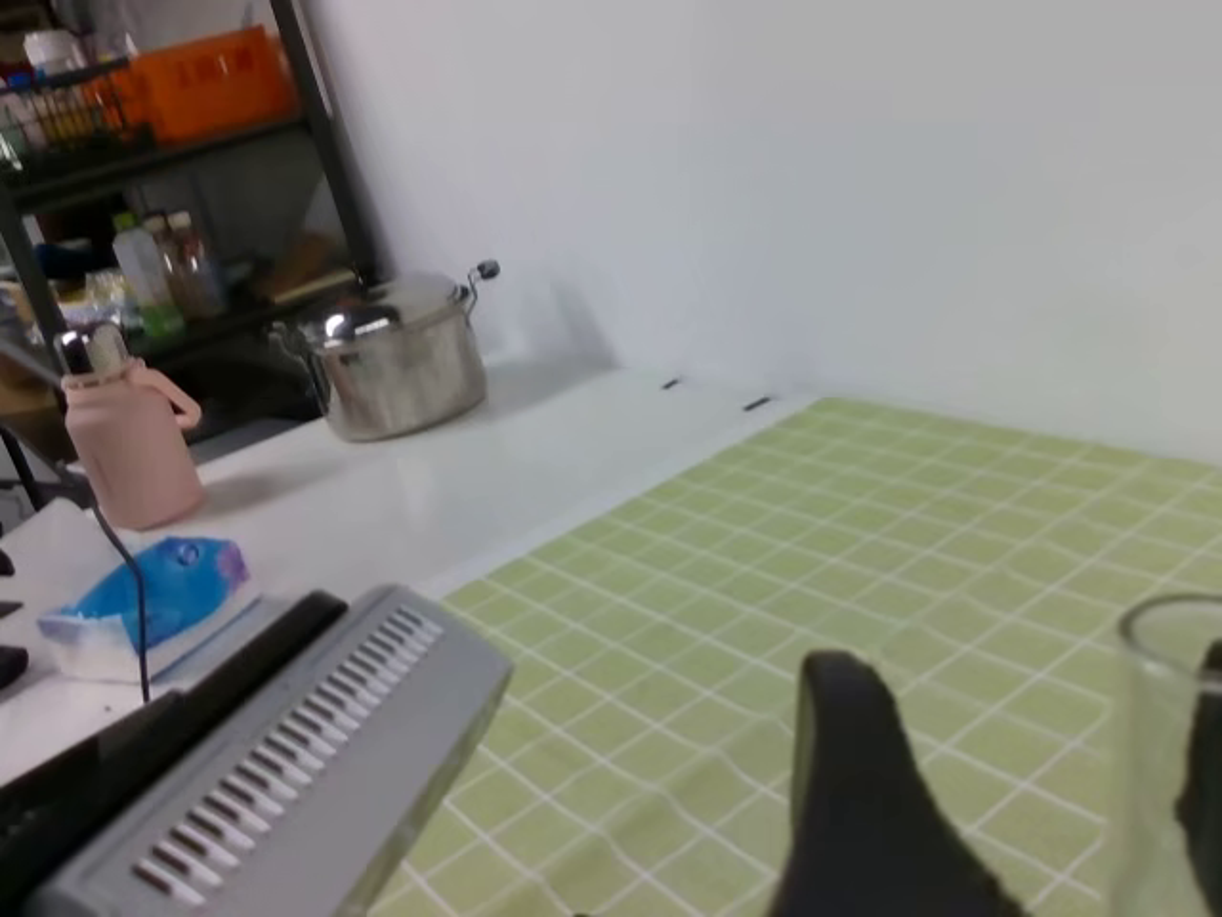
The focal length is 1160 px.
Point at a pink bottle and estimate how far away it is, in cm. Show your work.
Pixel: (125, 428)
Edge pixels: (125, 346), (143, 528)
Apparent size = √((143 − 125)² + (528 − 346)²) = 183 px
True size ≈ 19.5 cm
Depth = focal length × true size ÷ apparent size = 1160 × 19.5 ÷ 183 = 123.6 cm
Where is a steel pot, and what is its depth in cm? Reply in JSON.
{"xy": [392, 358], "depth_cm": 132.5}
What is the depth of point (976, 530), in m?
0.789
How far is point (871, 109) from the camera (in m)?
0.940
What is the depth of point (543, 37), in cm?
129.5
